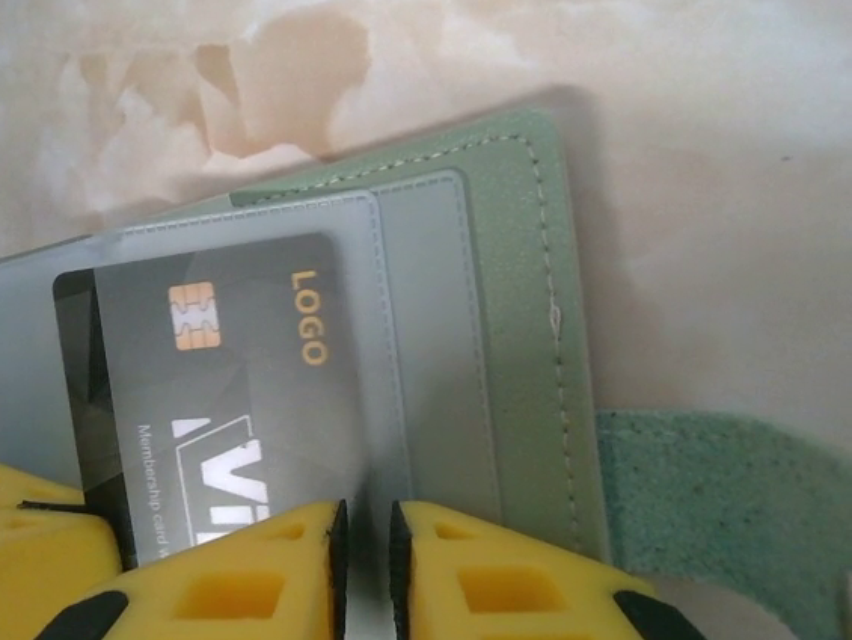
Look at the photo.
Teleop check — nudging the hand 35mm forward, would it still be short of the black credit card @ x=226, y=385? No
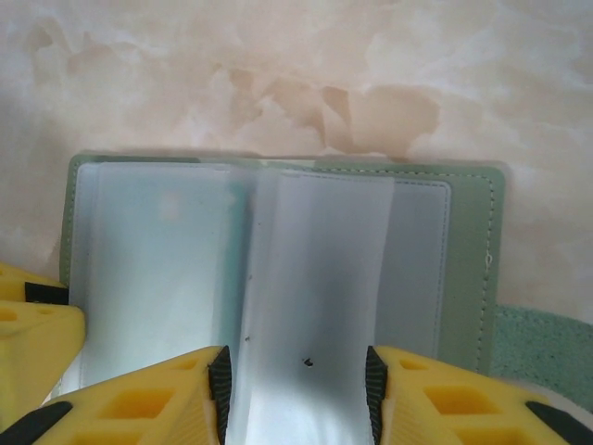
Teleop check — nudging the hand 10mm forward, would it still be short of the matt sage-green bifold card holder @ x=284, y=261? Yes
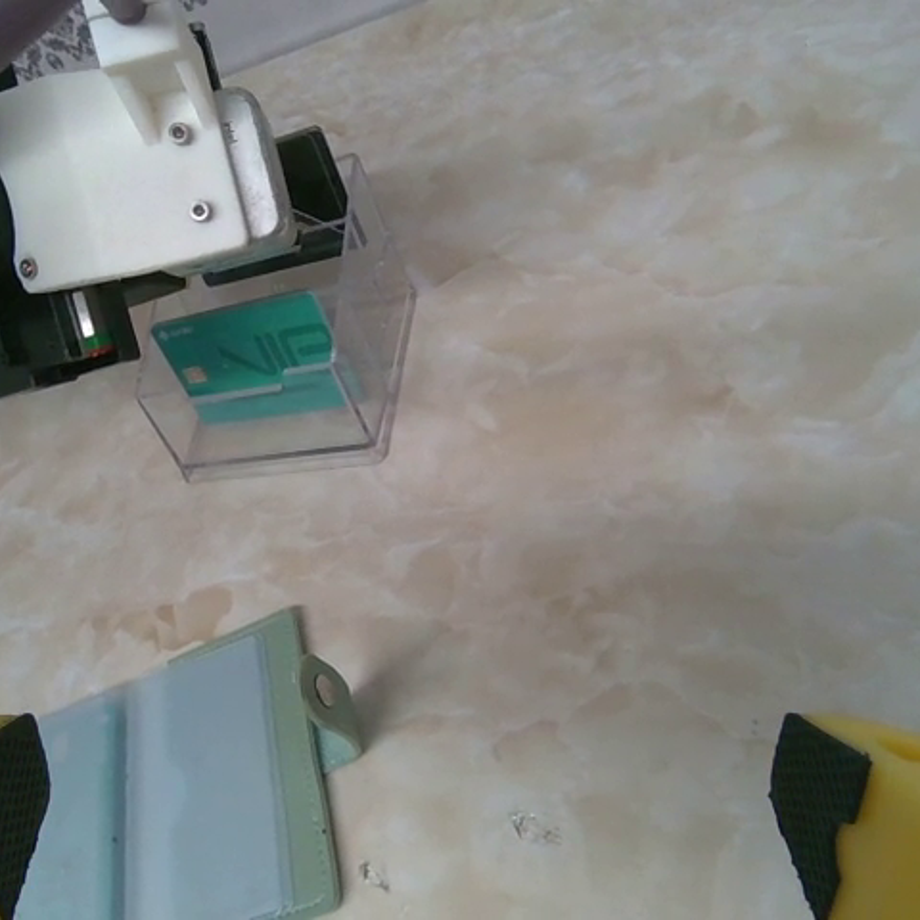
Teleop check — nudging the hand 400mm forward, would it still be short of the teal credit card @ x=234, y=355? No
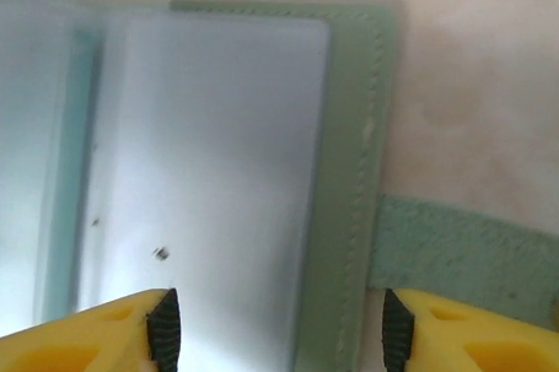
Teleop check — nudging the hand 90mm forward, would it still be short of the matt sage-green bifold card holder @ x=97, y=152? No
